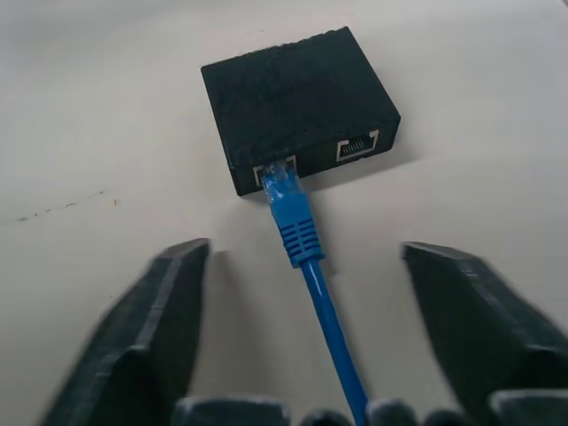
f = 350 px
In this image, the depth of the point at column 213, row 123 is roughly 13 centimeters.
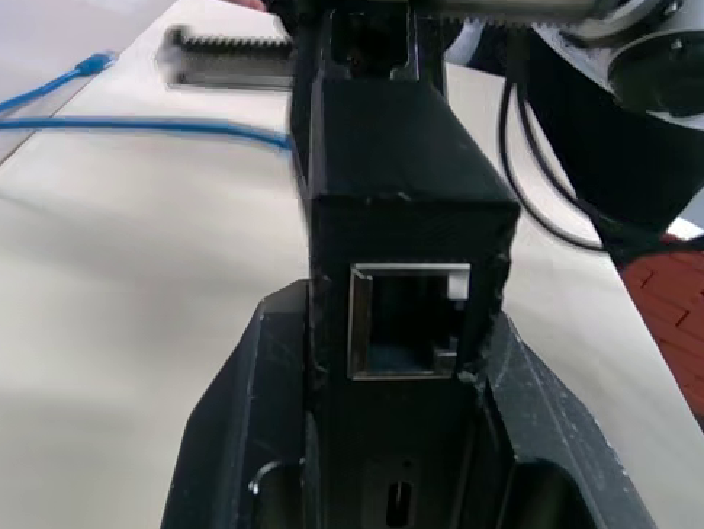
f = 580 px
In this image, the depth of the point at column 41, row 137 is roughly 34 centimeters.
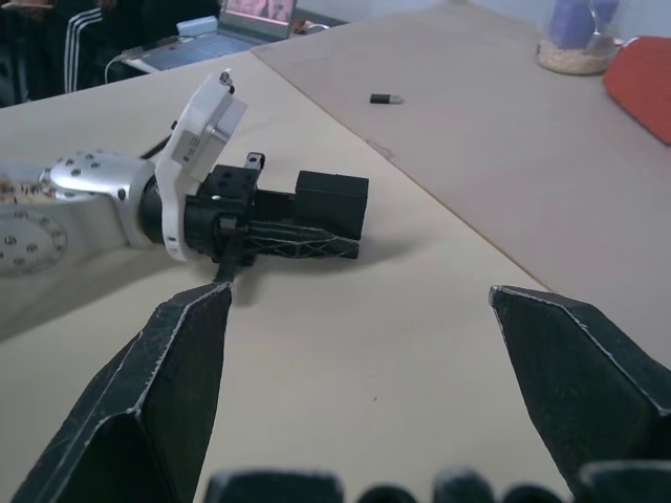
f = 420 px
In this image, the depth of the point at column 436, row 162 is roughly 36 centimeters.
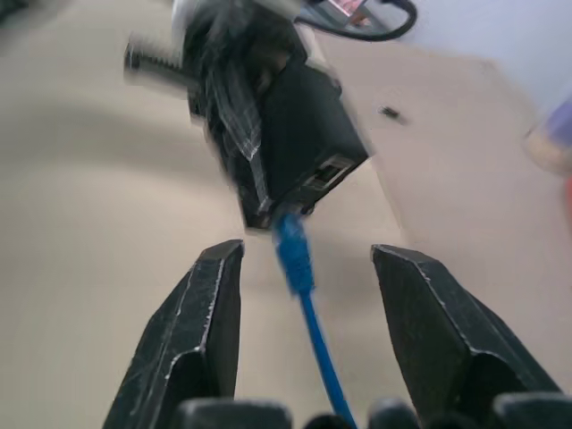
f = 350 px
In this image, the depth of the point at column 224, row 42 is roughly 14 centimeters.
